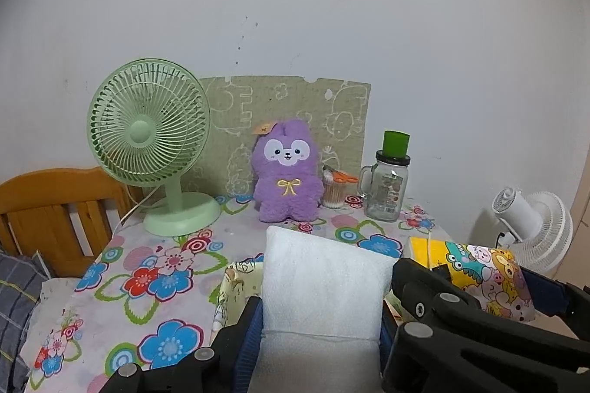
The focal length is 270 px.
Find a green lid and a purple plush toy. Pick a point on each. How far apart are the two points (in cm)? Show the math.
Green lid: pixel (395, 142), depth ≈ 48.2 cm
Purple plush toy: pixel (289, 189), depth ≈ 50.0 cm
Offset in the image plane ≈ 22.5 cm
Depth offset = 50.0 - 48.2 = 1.8 cm
Distance = √(offset in the image plane² + depth offset²) = √(22.5² + 1.8²) = 22.6 cm
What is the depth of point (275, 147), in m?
0.508
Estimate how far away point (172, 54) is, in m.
0.425
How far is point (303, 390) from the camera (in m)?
0.089
